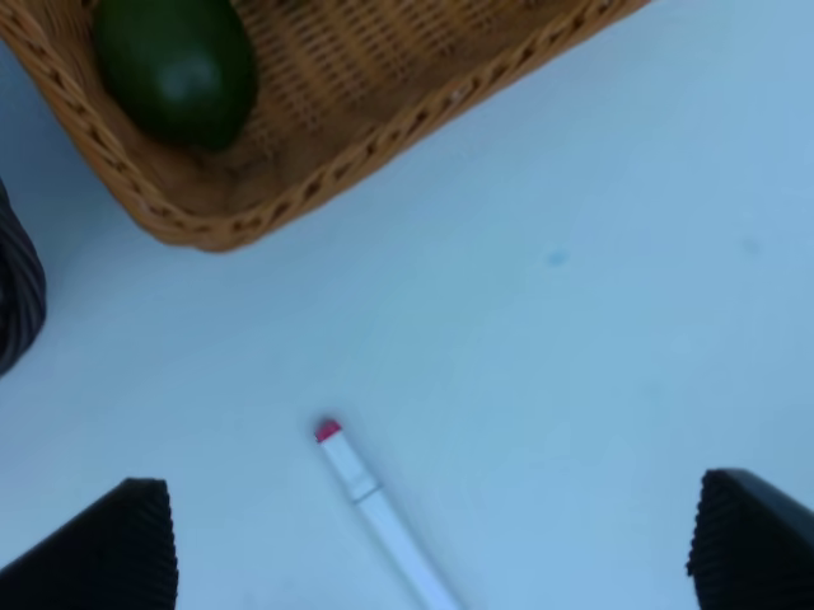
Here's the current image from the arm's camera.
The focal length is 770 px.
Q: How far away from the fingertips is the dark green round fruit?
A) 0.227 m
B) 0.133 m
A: A
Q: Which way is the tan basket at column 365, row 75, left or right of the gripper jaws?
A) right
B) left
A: B
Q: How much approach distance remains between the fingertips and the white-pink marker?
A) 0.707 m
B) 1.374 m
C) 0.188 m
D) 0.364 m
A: C
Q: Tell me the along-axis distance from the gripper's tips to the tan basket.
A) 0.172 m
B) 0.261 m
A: B
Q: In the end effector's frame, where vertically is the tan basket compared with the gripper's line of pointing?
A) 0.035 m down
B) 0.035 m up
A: B
